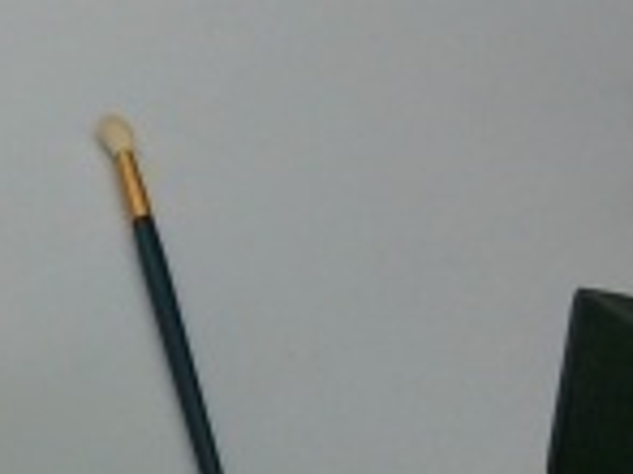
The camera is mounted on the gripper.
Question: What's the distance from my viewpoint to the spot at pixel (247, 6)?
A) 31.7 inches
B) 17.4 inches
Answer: B

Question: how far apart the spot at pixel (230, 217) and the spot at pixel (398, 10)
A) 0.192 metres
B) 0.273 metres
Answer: A

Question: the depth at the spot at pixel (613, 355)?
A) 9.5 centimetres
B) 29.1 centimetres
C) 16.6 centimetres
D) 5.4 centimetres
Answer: A

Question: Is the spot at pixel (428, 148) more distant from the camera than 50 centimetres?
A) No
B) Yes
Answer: A

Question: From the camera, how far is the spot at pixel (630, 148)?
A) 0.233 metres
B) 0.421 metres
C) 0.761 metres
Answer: B

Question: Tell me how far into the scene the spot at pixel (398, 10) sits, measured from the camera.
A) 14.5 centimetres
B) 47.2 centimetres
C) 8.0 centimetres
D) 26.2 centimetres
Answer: B

